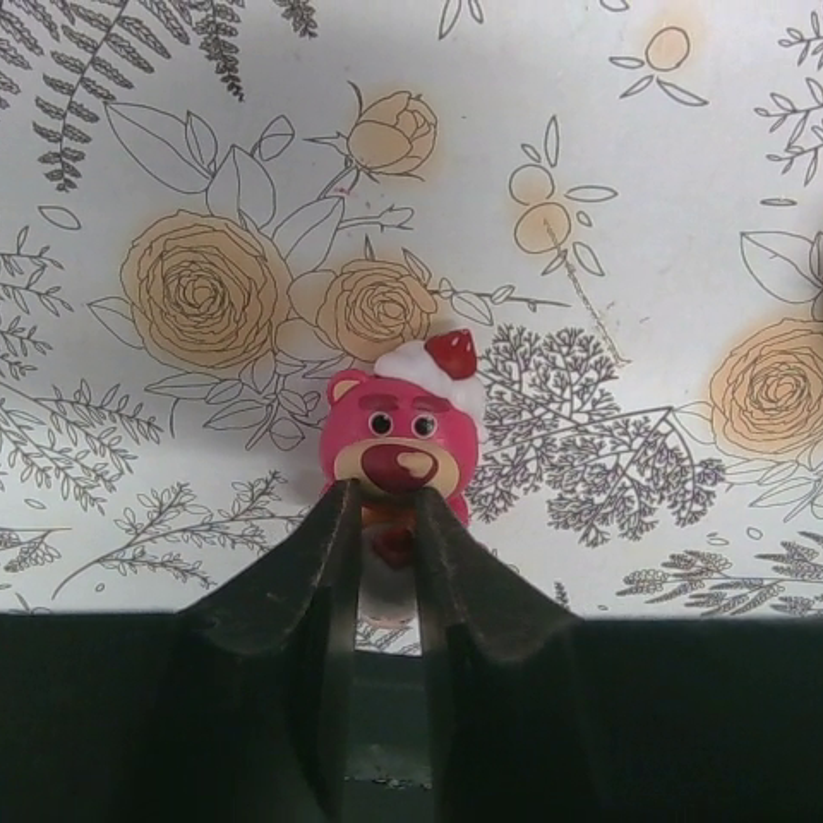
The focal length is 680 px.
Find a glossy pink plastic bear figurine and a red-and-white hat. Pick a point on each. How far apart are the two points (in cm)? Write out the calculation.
Glossy pink plastic bear figurine: pixel (403, 432), depth ≈ 14.3 cm
Red-and-white hat: pixel (443, 364), depth ≈ 14.9 cm
Offset across the image ≈ 1.7 cm
Depth offset = 14.9 - 14.3 = 0.6 cm
Distance = sqrt(offset across the image^2 + depth offset^2) = sqrt(1.7^2 + 0.6^2) = 1.8 cm
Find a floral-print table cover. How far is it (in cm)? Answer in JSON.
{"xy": [150, 215], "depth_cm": 15.1}
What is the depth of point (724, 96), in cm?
13.8
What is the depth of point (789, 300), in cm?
15.9
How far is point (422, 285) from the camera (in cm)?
15.9
